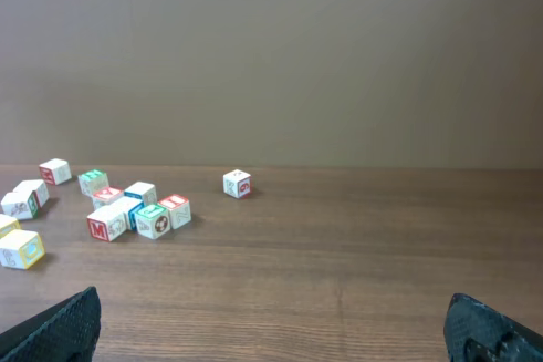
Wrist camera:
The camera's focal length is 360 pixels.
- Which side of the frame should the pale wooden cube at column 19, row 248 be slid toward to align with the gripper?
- Right.
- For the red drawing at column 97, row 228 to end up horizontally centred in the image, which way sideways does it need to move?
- Right.
